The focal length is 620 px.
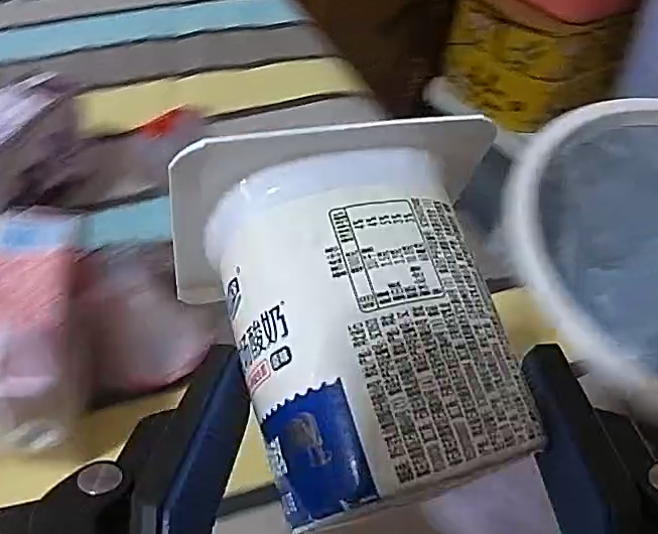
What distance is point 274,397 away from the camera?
3.79 inches

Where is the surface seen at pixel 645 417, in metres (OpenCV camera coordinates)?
(0.131, 0.067, 0.233)

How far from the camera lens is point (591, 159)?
0.37 meters

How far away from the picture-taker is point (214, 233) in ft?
0.36

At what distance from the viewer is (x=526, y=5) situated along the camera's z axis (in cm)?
74.1

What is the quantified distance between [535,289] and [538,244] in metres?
0.03

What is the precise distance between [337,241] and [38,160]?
0.20m

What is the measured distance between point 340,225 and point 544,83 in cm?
76.7

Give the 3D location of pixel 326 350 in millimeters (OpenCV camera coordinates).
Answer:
(0, 13, 93)

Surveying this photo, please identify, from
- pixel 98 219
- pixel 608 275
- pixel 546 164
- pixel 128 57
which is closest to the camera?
pixel 98 219

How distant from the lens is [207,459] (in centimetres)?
9.3

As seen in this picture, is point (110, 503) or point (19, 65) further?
point (19, 65)

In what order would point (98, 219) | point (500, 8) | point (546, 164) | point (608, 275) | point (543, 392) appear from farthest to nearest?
point (500, 8) → point (608, 275) → point (546, 164) → point (98, 219) → point (543, 392)

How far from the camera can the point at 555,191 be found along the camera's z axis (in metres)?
0.36

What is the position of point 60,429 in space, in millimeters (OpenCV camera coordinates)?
(-82, 51, 173)

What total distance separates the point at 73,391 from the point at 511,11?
73.9cm

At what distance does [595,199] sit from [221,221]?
347 mm

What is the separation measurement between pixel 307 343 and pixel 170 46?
340 millimetres

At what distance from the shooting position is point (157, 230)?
27.0 centimetres

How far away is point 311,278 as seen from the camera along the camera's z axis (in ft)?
0.32

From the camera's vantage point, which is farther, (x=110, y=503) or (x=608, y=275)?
(x=608, y=275)

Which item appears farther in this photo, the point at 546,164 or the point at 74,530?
the point at 546,164

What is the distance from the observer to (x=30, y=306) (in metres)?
0.17
